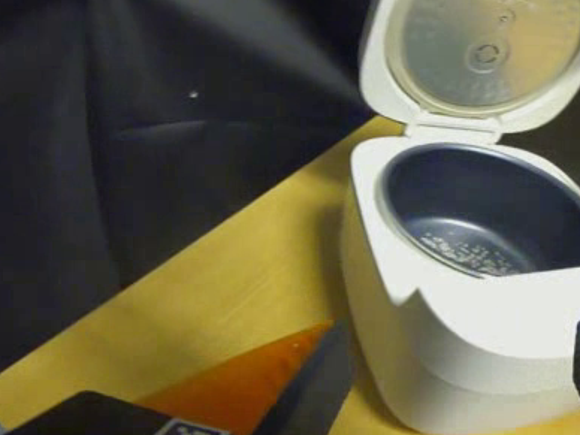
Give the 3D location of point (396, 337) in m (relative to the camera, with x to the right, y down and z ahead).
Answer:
(0.059, 0.083, 0.279)

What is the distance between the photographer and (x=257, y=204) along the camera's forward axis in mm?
584

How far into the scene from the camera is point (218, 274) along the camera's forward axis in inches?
18.79

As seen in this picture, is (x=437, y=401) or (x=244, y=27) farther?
(x=244, y=27)

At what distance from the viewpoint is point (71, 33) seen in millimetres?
606

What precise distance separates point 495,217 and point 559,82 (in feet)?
0.593

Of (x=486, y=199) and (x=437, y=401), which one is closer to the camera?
(x=437, y=401)

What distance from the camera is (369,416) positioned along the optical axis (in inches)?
14.37

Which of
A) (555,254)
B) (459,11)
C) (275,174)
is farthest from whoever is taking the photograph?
(275,174)

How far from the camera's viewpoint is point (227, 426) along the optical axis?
102 mm

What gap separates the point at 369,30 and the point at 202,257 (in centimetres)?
29.9

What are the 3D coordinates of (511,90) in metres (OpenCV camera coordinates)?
(0.220, -0.143, 0.424)

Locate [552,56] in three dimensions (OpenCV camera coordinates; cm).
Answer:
(25.0, -17.6, 38.7)

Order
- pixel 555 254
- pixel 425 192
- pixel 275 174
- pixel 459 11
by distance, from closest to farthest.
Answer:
pixel 459 11
pixel 555 254
pixel 425 192
pixel 275 174

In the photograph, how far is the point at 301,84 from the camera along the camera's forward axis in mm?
771

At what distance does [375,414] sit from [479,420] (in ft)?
0.330

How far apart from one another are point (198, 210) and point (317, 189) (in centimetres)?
36.5

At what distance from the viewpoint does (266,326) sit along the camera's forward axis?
0.434 metres

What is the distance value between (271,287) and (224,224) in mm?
109

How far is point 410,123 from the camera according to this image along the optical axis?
45.2 cm

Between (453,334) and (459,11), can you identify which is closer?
(453,334)

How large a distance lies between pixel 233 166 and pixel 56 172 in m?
0.339

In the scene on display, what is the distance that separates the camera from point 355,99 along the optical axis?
0.784 meters
